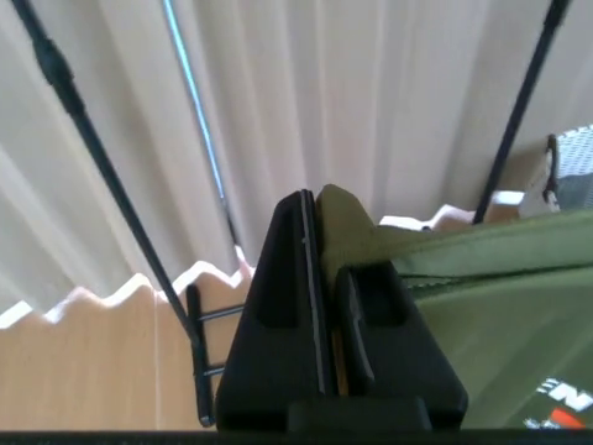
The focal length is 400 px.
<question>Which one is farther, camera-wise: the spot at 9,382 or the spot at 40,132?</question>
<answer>The spot at 9,382.</answer>
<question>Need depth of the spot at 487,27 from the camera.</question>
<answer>0.875 meters.</answer>
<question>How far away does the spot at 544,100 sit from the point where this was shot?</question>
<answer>1.082 meters.</answer>
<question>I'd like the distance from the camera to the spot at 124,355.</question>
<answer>1.117 meters.</answer>
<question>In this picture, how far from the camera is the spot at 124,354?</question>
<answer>1.120 meters.</answer>
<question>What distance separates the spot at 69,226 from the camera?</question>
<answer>1.003 meters.</answer>
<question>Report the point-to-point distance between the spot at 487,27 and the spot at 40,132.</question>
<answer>0.969 meters.</answer>
